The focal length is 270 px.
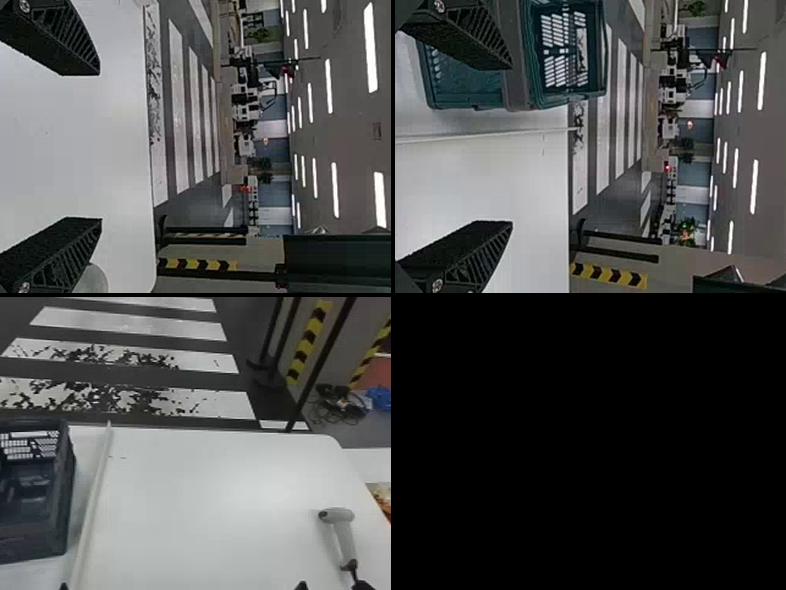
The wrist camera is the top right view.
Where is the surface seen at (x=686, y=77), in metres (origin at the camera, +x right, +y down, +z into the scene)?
(3.499, -2.520, 9.370)

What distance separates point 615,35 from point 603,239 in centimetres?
289.9

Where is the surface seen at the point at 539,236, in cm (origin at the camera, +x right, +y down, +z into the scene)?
(-12.3, 22.1, 66.3)

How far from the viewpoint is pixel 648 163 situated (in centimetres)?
678.2

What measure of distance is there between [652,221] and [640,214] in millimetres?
3009

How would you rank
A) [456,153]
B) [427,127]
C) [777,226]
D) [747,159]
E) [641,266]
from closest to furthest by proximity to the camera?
1. [427,127]
2. [456,153]
3. [641,266]
4. [777,226]
5. [747,159]

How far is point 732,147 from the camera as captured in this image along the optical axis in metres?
8.52

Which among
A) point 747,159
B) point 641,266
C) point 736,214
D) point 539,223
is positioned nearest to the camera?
point 539,223

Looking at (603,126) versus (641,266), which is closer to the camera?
(641,266)

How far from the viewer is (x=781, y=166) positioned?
4.19m

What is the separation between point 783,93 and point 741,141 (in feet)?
11.07

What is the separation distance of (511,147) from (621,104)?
4.03 meters

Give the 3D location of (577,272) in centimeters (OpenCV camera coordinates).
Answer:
(-12.0, 123.2, 259.1)

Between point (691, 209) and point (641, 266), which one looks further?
point (691, 209)

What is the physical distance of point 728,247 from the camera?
308.27 inches

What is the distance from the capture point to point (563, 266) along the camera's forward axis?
79.3 cm

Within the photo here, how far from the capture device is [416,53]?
36.1 cm

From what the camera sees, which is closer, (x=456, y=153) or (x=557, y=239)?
(x=456, y=153)

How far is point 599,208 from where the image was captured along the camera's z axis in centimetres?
360.5

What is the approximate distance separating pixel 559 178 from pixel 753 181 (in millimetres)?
6325

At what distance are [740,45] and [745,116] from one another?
2.43m

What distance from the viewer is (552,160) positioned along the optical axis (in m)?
0.70

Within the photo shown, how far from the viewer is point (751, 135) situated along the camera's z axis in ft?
20.69
